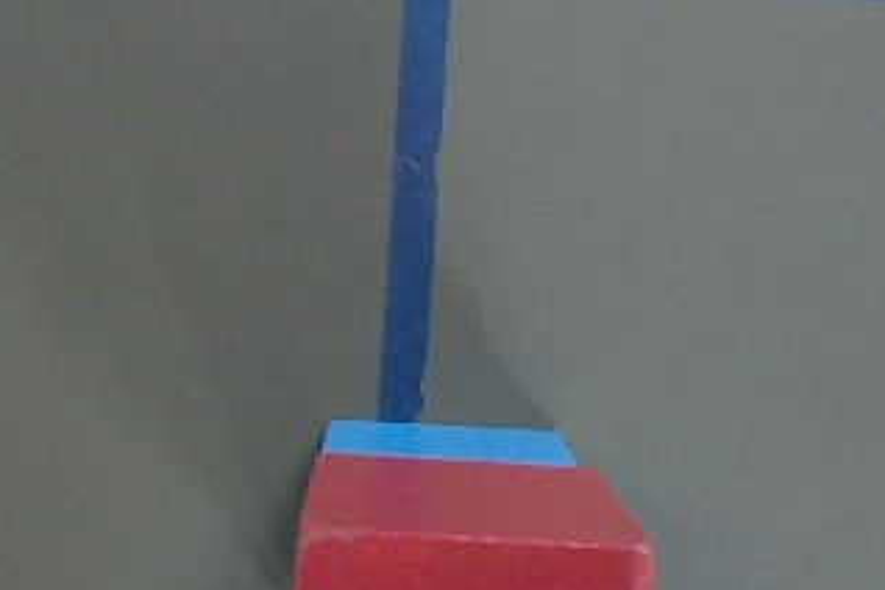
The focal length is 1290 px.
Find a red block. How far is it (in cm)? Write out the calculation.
Location: (410, 538)
Opposite edges: (299, 566), (652, 566)
Size in pixels = 652 - 299 = 353 px
Actual size ~ 5.2 cm
Distance from the camera = focal length * actual size / size in pixels = 1290 * 5.2 / 353 = 19.0 cm
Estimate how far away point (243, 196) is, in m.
0.277
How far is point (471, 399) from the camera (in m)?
0.279
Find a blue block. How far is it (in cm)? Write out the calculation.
Location: (393, 432)
Opposite edges: (327, 435), (569, 449)
Size in pixels = sqrt((569 - 327)**2 + (449 - 435)**2) = 242 px
Actual size ~ 5.0 cm
Distance from the camera = focal length * actual size / size in pixels = 1290 * 5.0 / 242 = 26.7 cm
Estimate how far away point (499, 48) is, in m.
0.278
